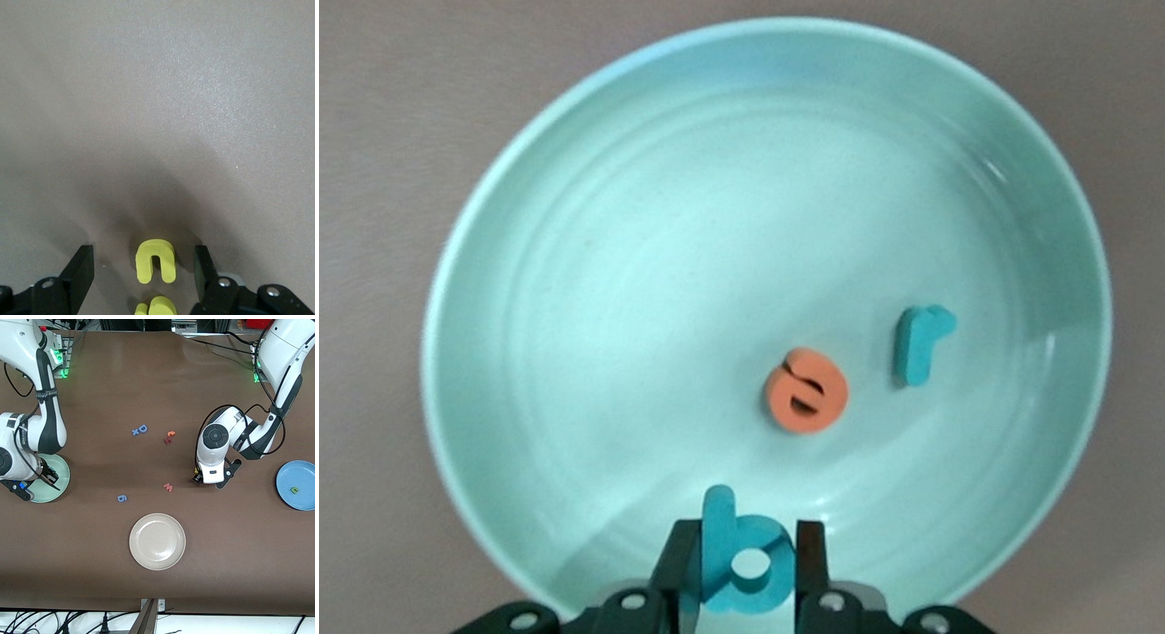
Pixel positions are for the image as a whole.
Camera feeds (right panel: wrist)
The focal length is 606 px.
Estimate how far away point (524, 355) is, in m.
0.174
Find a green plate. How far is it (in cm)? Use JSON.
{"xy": [600, 273], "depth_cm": 17.5}
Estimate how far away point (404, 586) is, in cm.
20.3
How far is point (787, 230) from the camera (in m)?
0.182
